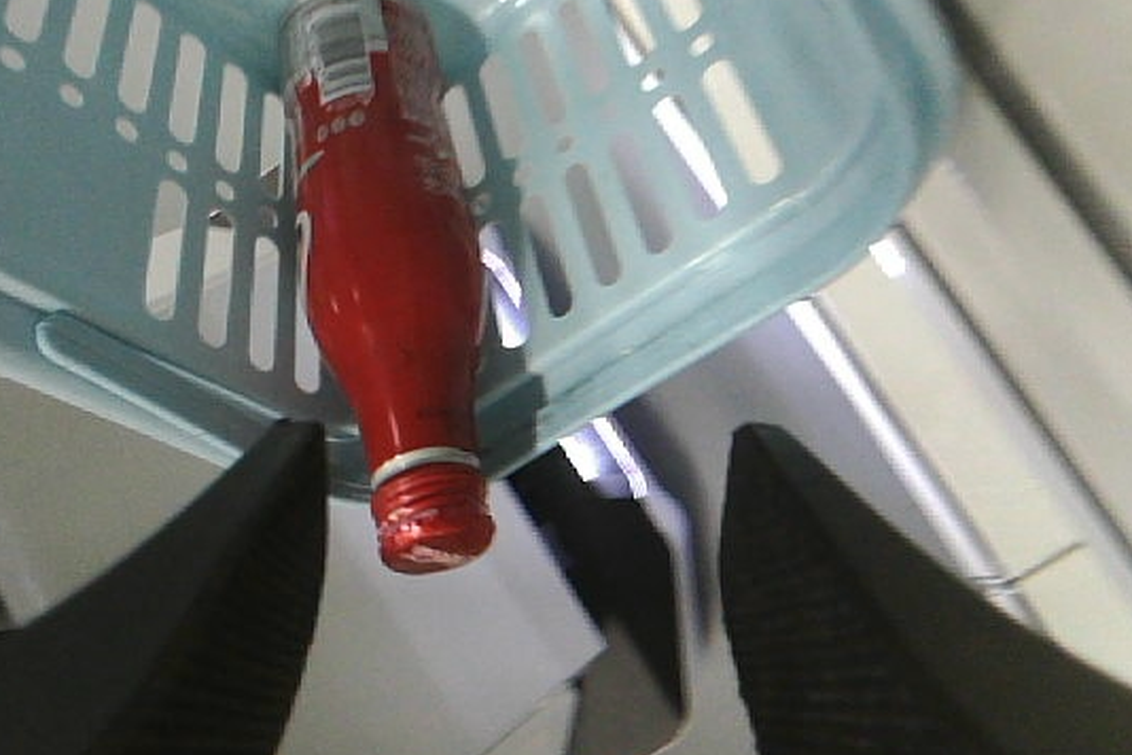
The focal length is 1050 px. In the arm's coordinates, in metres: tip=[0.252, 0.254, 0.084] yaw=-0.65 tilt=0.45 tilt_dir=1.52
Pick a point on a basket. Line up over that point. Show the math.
Basket: at (694, 47)
Where the gripper would land: (674, 356)
Gap right in the image ≈ -0.002 m
Gap up in the image ≈ 0.085 m
Image right, in the arm's axes = (cos(yaw), sin(yaw)) = (cos(-0.65), sin(-0.65)) = (0.796, -0.605)
Image up, in the arm's axes = (-sin(yaw), cos(yaw)) = (0.605, 0.796)
Move = gap right × image right + gap up × image up = -0.002 × (0.796, -0.605) + 0.085 × (0.605, 0.796) = (0.050, 0.069) m
Goal = tip + move = (0.252, 0.254) + (0.050, 0.069) = (0.302, 0.323) m
Distance to move = √(0.050² + 0.069²) = 0.085 m
Already lined up (within 0.02 m)? 0.085 ≥ 0.02, so no
